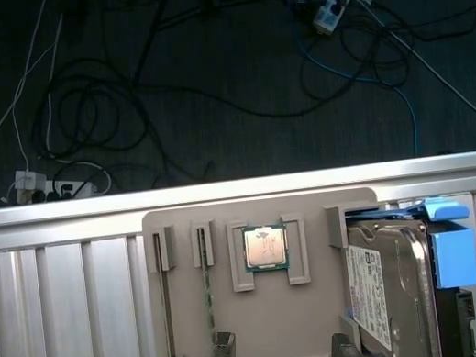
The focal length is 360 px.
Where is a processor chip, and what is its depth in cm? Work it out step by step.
Location: (265, 242)
Edge pixels: (263, 225), (267, 270)
Apparent size = sqrt((267 - 263)^2 + (270 - 225)^2) = 45 px
Actual size ≈ 3.8 cm
Depth = focal length * actual size / apparent size = 360 * 3.8 / 45 = 30.4 cm
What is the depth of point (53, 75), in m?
1.132
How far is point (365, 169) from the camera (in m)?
0.331
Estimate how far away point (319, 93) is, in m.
1.150
